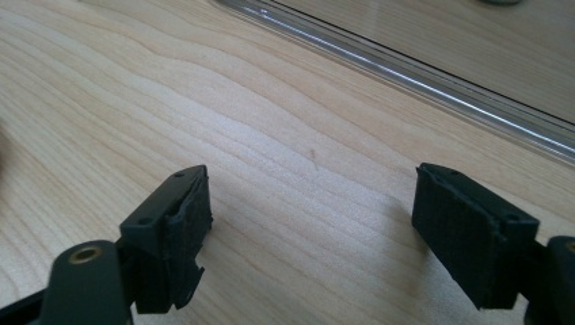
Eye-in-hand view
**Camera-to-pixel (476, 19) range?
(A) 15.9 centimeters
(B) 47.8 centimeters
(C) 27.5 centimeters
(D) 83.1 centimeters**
A

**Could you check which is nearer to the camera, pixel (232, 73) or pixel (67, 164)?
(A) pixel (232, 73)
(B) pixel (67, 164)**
B

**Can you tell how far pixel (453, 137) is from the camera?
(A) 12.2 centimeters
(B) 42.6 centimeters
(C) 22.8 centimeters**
A

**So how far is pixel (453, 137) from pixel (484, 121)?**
1.8 centimeters

